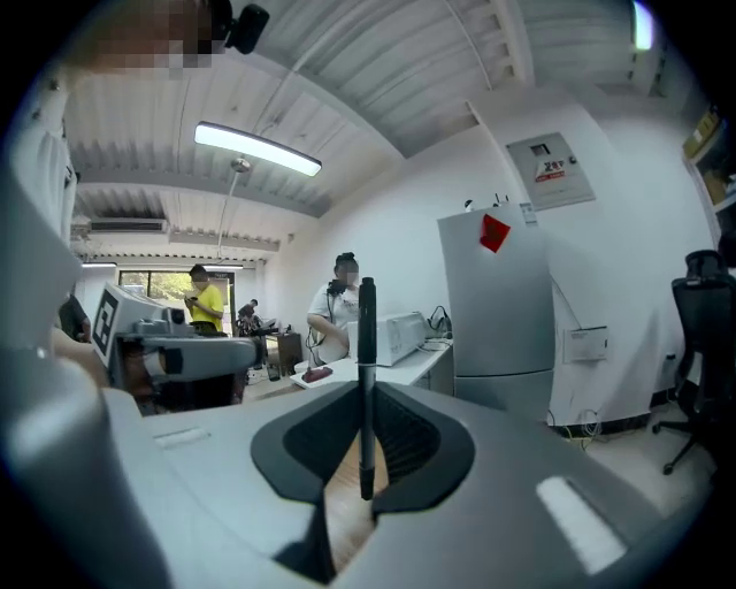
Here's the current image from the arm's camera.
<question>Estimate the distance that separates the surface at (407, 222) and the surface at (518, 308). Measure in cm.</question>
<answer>137 cm.</answer>
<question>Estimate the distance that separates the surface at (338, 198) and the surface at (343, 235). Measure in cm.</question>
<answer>66 cm.</answer>
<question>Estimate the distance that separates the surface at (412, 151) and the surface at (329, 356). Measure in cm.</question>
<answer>232 cm.</answer>
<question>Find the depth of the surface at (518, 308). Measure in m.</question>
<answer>0.66 m.</answer>
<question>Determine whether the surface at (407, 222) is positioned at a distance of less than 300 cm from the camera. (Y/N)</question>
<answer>Y.</answer>
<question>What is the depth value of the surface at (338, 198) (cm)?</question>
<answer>247 cm.</answer>
